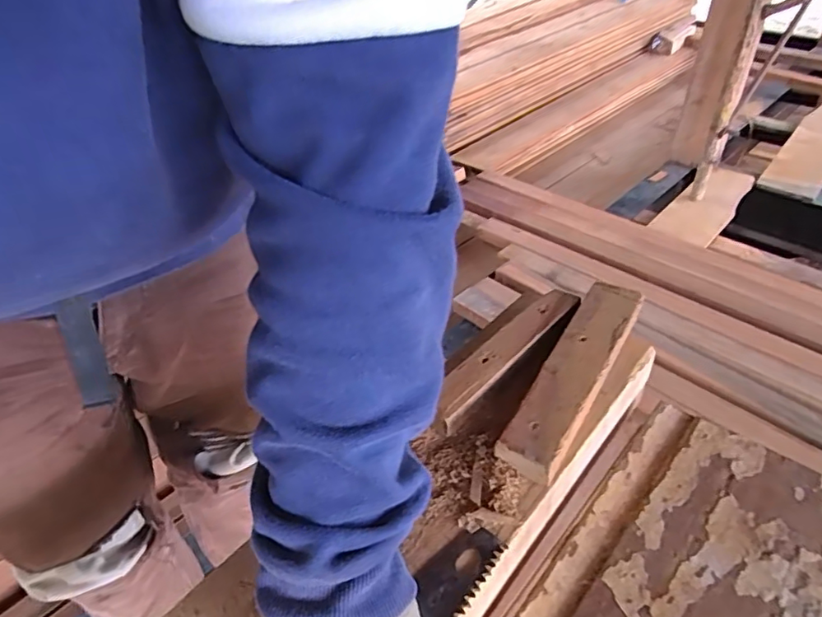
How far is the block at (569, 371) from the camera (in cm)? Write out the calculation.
Edge pixels: (629, 289), (519, 473)
Actual size ≈ 17.2 cm
Size in the image = √((629 − 519)² + (473 − 289)²) = 214 px
Focal length ≈ 540 px
Distance from the camera = focal length × actual size / size in the image = 540 × 17.2 / 214 = 43.4 cm
